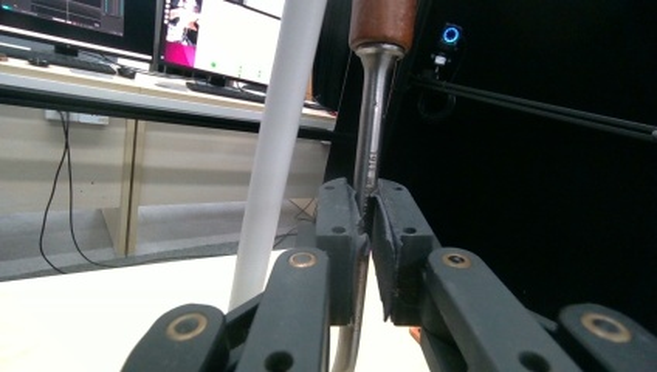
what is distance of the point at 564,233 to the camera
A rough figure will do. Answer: The scene depth at the point at 564,233 is 3 ft.
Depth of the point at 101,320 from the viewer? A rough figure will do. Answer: The point at 101,320 sits 1 ft from the camera.
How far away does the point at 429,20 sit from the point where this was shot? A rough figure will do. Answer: Measured from the camera, the point at 429,20 is 4 ft away.
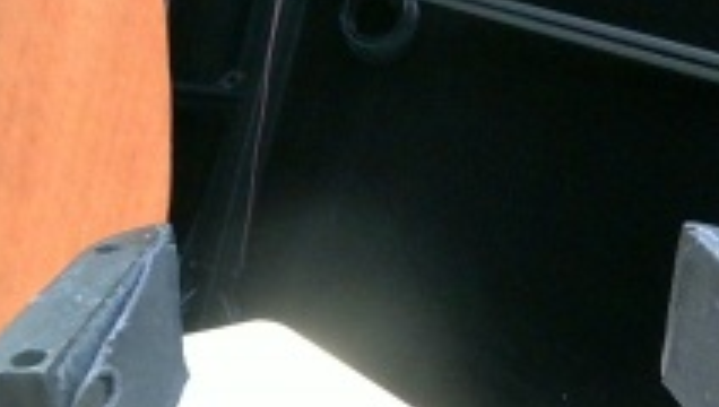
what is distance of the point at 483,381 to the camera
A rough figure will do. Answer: The scene depth at the point at 483,381 is 4 ft.
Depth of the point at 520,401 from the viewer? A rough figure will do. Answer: The point at 520,401 sits 4 ft from the camera.
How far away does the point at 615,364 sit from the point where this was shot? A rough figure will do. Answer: Measured from the camera, the point at 615,364 is 4 ft away.
